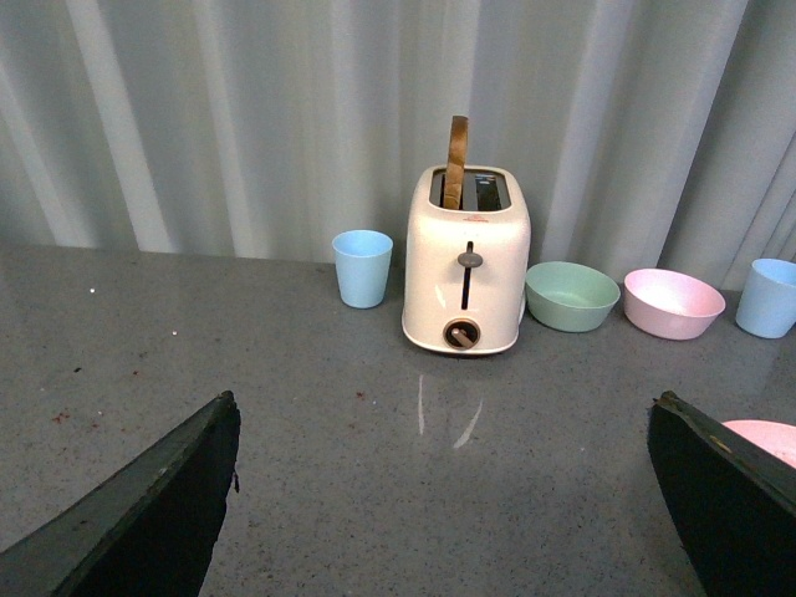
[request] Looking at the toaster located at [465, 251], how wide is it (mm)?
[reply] Something like 126 mm.
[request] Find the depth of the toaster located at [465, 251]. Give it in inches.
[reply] Close to 19.3 in.
